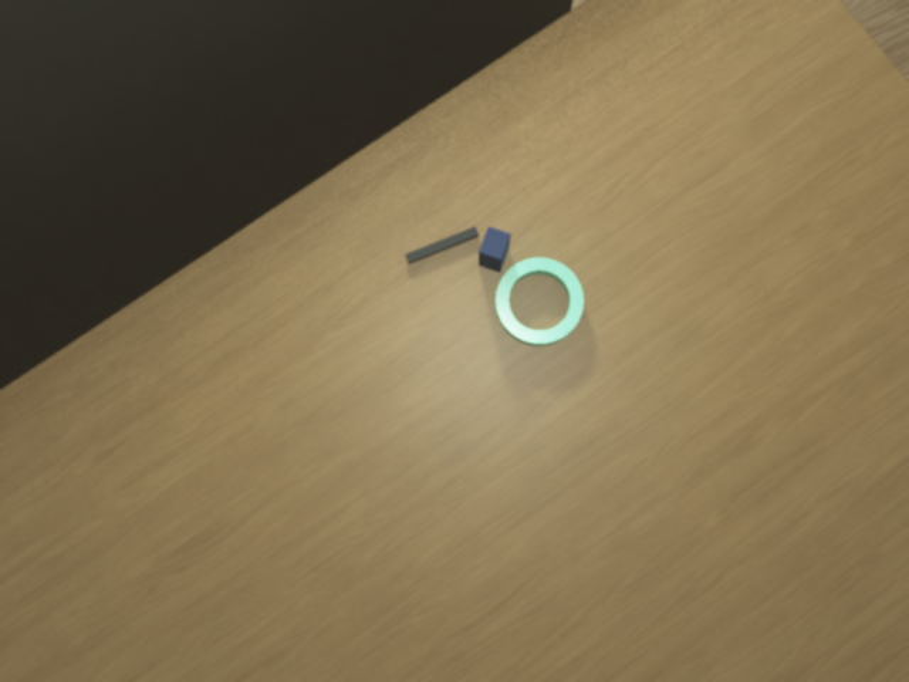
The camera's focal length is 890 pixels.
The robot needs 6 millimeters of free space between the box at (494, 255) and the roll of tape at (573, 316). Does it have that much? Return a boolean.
true

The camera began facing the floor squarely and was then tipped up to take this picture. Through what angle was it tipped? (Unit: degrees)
9°

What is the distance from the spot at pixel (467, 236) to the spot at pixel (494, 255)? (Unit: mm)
76 millimeters

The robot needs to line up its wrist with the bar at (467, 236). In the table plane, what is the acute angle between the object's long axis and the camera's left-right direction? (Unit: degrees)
22°

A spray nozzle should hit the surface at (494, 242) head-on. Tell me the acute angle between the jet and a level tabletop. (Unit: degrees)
90°

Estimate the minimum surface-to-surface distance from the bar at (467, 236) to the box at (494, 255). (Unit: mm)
13 millimeters

